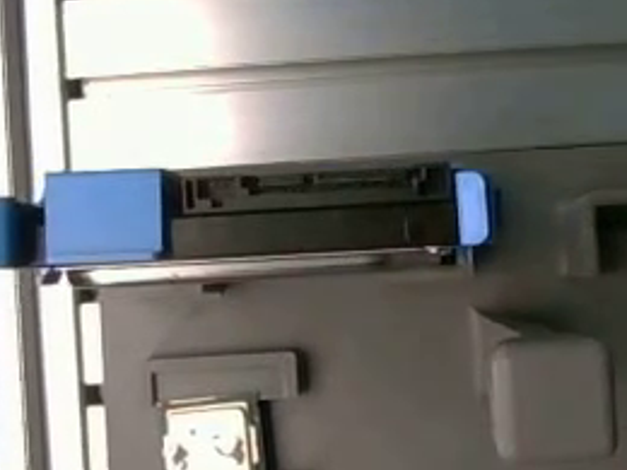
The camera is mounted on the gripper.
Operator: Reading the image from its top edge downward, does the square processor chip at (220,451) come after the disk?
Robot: Yes.
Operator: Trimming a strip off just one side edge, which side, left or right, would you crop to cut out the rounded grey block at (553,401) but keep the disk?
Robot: Right.
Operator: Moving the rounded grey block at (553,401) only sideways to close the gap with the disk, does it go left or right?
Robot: Left.
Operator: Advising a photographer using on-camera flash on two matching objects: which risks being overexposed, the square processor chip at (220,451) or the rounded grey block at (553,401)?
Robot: The rounded grey block.
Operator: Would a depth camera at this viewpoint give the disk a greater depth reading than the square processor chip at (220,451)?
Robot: No.
